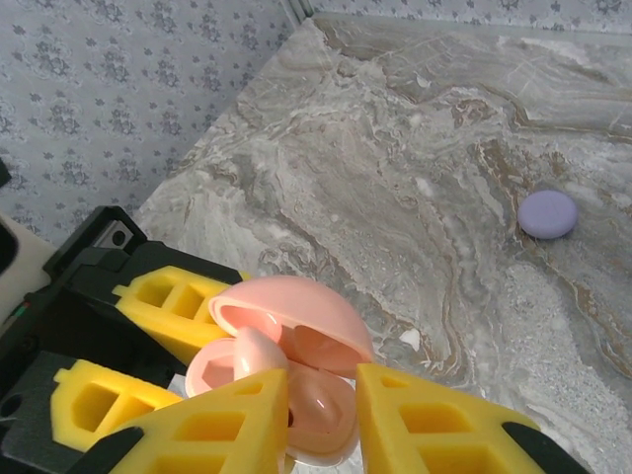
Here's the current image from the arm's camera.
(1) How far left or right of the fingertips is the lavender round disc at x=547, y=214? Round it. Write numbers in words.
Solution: twenty-two centimetres right
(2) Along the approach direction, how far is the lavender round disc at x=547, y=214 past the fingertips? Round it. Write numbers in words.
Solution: twenty-six centimetres
